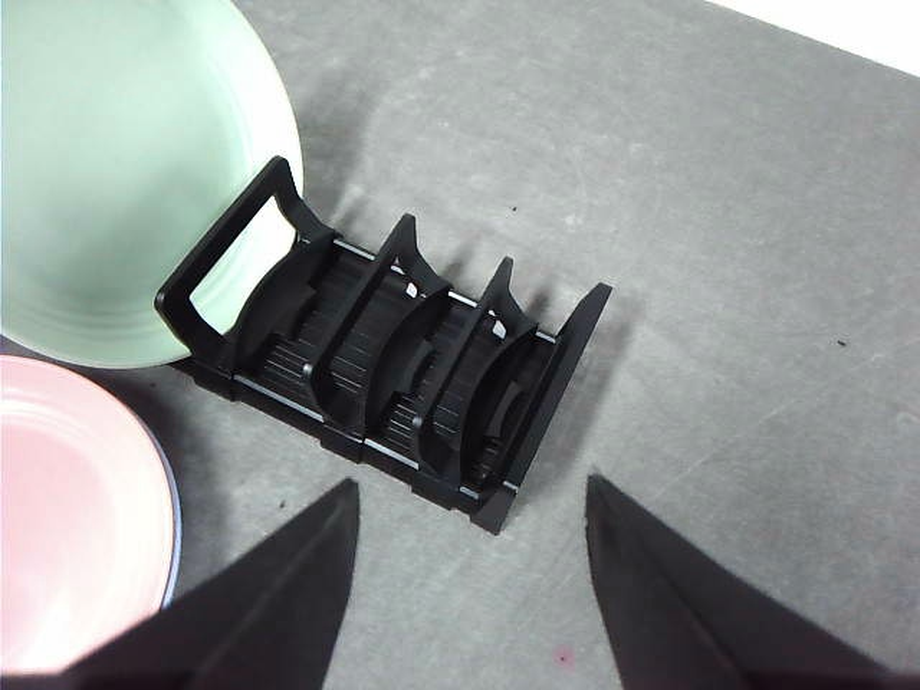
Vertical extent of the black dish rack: 3.1 inches
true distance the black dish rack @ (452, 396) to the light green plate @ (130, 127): 8.3 inches
